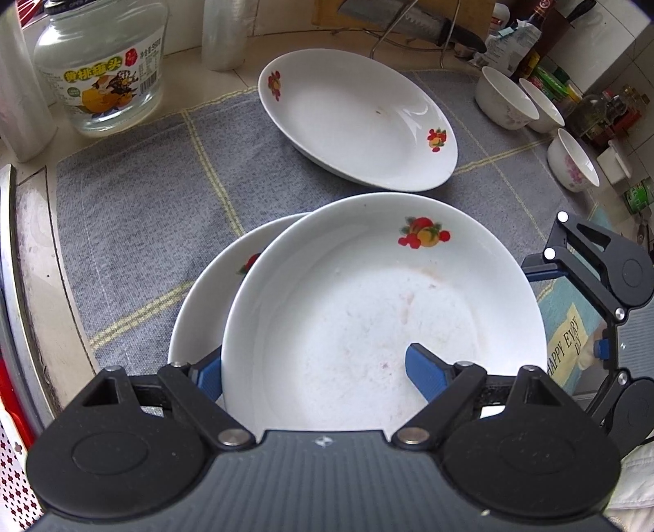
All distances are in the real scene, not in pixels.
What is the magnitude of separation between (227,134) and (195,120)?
0.03 m

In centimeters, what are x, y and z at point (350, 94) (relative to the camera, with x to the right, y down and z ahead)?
(2.7, -17.5, 25.7)

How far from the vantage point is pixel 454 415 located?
65mm

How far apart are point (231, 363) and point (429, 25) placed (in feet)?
1.40

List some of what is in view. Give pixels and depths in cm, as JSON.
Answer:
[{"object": "held plate", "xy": [384, 310], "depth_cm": 16.5}, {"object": "grey cloth", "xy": [135, 196], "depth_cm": 17.5}, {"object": "knife rack", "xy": [390, 28], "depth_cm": 25.9}]

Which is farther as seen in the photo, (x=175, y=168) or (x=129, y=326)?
(x=175, y=168)

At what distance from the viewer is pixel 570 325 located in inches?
9.89

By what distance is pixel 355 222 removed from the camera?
15.5cm

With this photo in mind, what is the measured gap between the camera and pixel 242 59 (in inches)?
9.64

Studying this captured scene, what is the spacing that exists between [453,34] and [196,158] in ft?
1.26

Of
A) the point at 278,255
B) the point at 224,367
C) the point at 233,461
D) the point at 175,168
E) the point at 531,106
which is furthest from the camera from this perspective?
the point at 531,106

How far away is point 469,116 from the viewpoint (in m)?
0.33

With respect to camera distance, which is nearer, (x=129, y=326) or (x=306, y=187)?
(x=129, y=326)

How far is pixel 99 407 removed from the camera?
0.06 metres

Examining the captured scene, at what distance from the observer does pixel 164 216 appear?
0.18m

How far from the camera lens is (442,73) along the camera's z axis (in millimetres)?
352

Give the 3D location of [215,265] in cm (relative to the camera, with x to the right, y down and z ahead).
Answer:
(-5.1, -0.5, 14.0)

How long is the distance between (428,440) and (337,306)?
0.348 feet
